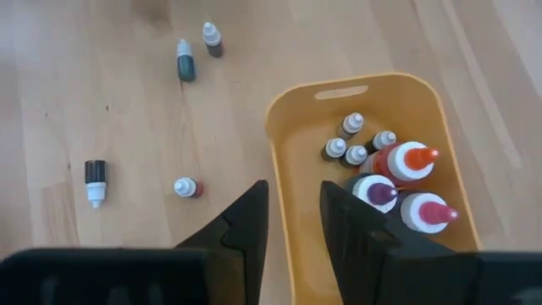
Q1. What is the projected distance from the fingertips to the white-capped bottle at <334, 149> along the approach direction?
A1. 147 mm.

Q2. Relative to the gripper's current aim, how far over and up or down is the orange tray at <395, 100>?
A2. Right: 104 mm and up: 12 mm.

Q3. Where is the white-capped bottle at <334, 149> left-right relative to the gripper fingers, and how far?
A3. Right: 47 mm.

Q4. How far does the hand have to reach forward to get level with the orange tray at <395, 100>?
A4. 159 mm.

